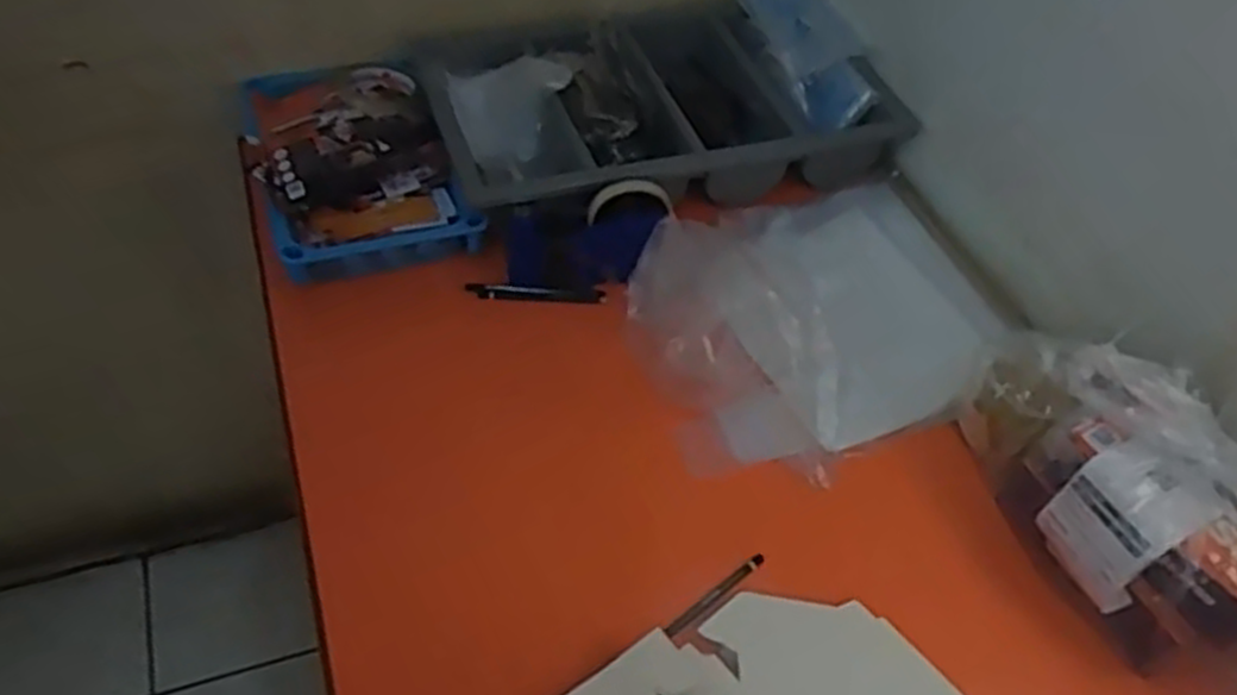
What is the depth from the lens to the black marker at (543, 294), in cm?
95.2
